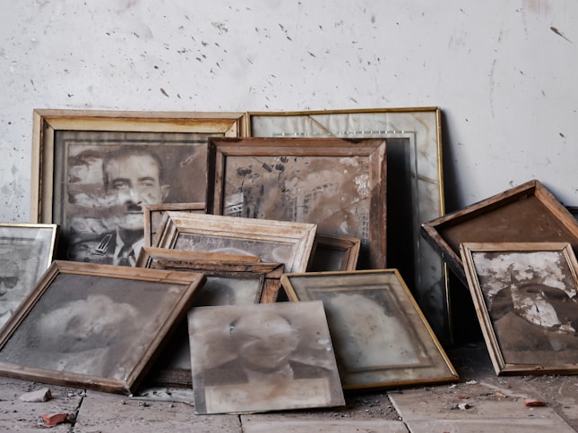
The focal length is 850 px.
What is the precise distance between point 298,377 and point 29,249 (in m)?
1.56

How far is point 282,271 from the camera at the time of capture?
12.1 feet

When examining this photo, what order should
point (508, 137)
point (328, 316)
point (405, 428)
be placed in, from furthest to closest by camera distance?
1. point (508, 137)
2. point (328, 316)
3. point (405, 428)

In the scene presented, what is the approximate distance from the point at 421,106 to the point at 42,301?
77.7 inches

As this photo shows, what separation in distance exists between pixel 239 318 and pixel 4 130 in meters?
1.56

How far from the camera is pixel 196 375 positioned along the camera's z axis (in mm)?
3124

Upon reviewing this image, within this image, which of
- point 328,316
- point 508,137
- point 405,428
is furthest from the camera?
point 508,137

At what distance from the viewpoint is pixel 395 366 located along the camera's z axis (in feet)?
11.1

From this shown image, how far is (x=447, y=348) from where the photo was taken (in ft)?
13.1

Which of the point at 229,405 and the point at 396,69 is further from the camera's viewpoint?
the point at 396,69

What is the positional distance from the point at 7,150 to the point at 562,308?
8.68 feet

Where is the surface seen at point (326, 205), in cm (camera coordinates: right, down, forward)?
(18, -5, 400)

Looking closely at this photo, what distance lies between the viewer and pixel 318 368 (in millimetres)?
3168

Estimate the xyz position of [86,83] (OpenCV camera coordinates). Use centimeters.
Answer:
(-96, -63, 403)

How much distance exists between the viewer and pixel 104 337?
3.36 meters

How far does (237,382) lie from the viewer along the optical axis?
3.10 m

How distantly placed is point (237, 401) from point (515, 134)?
6.58ft

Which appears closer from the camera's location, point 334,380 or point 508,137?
point 334,380

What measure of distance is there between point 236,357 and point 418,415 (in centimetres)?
70

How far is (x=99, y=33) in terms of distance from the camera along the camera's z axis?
4010 mm

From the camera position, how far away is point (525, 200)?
4.12 meters

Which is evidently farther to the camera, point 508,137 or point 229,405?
point 508,137

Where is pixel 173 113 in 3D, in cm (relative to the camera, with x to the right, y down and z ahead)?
(-55, -49, 406)
